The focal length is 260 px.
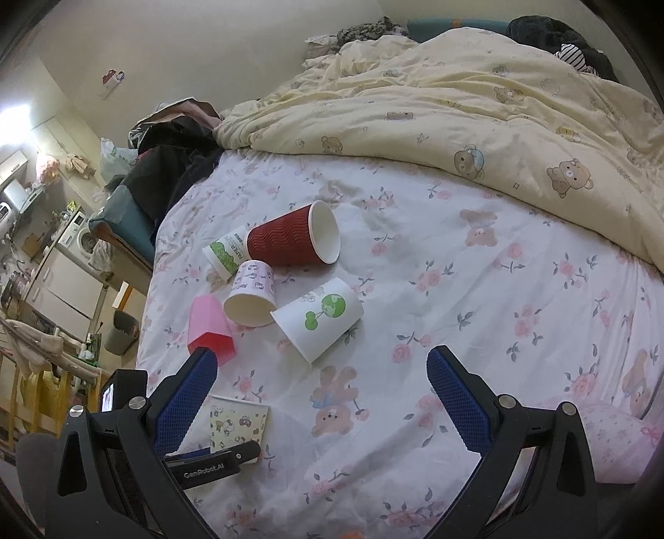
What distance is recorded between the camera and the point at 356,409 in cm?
22.8

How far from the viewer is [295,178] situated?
0.528 m

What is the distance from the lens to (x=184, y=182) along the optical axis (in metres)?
0.851

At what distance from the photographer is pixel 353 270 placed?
33.7cm

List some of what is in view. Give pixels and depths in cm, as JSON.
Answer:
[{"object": "ribbed red cup", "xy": [293, 243], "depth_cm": 32.2}, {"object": "green-and-white cup", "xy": [224, 255], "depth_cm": 39.0}, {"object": "yellow quilt", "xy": [477, 104], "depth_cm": 34.3}]

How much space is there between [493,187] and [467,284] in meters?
0.161

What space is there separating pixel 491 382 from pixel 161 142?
4.507 feet

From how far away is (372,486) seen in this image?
168 mm

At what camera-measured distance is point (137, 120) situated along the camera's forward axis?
1.110 metres

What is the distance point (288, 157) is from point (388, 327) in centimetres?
51.4

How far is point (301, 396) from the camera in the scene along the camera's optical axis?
0.854 ft

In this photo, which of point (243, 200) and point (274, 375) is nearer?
point (274, 375)

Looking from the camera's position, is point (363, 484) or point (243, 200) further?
point (243, 200)

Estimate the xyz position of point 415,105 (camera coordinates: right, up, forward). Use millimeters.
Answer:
(186, 340, 400)

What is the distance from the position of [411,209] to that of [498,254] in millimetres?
140

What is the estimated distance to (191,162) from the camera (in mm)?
953

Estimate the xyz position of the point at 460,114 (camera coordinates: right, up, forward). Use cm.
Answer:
(25.5, 29.9, 35.1)

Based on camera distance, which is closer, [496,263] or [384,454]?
[384,454]
